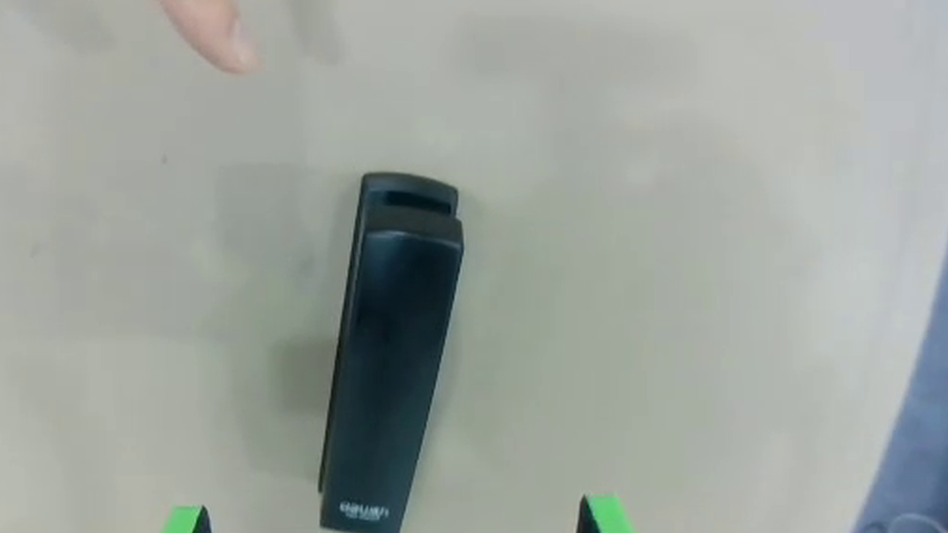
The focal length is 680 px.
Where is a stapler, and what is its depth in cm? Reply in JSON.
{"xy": [391, 358], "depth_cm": 18.9}
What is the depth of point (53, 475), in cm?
25.3
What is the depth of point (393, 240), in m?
0.174
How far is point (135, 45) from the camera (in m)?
0.208
